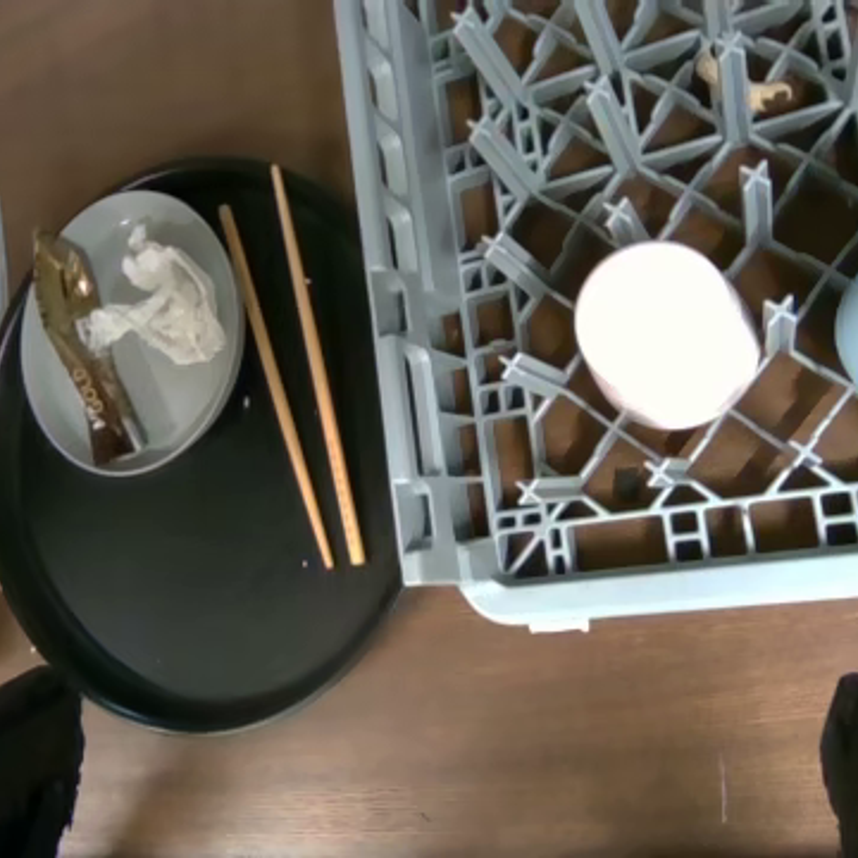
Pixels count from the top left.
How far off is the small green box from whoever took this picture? Small green box not found.
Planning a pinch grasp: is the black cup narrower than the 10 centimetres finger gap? Black cup not found.
